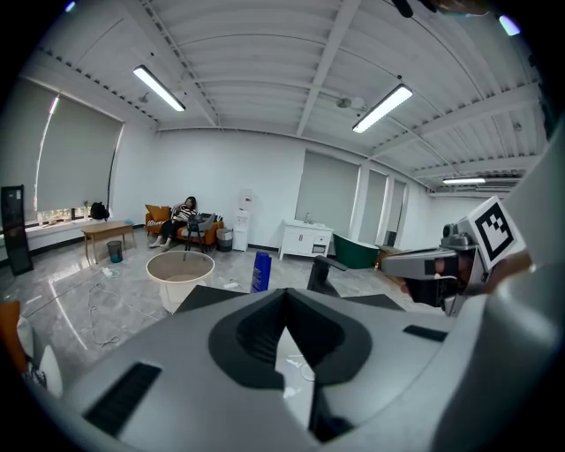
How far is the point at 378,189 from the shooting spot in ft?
10.246

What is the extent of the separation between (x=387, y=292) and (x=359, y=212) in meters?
2.006

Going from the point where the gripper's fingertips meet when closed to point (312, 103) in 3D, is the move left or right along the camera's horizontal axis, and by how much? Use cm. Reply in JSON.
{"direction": "right", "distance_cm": 41.5}

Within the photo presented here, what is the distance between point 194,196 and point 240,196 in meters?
1.179

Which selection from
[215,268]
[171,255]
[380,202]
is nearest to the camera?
[171,255]

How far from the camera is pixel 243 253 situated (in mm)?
2570

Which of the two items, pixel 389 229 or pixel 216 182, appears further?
pixel 389 229

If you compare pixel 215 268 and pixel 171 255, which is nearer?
pixel 171 255

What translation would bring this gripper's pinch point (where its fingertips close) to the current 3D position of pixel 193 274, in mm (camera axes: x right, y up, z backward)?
(-984, -487, -1137)

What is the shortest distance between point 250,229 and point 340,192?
231.5cm

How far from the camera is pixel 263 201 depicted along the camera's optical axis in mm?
2863

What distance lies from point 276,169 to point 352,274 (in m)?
2.672

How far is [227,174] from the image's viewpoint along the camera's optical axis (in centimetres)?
270.3

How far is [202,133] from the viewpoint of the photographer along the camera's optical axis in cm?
248.5

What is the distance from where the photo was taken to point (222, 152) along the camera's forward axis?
2614 millimetres

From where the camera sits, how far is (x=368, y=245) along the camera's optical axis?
2818 mm

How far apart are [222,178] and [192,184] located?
75.4 cm

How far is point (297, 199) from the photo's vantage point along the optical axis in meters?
2.919

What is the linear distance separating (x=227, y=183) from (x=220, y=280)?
2.061m

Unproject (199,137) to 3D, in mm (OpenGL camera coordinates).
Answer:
(-1982, 2087, -2490)

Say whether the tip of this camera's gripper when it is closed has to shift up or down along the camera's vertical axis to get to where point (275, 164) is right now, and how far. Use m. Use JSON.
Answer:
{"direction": "up", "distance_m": 1.393}

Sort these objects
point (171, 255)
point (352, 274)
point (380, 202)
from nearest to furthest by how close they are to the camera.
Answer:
point (171, 255)
point (352, 274)
point (380, 202)

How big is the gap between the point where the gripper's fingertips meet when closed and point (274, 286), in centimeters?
174.6

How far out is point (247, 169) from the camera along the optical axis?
272.6cm

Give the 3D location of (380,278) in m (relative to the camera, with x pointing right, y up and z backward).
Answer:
(1.933, -1.060, -2.217)

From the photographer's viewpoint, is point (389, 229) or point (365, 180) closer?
point (365, 180)

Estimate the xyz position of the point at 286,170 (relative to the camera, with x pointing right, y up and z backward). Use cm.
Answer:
(7.1, 120.9, -280.4)
